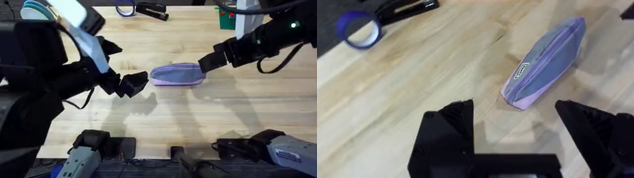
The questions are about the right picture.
To grasp the bag at pixel (545, 62), the gripper must open about 0.076 m.
In the real world, the longest dimension of the bag at pixel (545, 62) is about 0.218 m.
From the viewpoint of this photo, the bag at pixel (545, 62) is 0.316 m away.
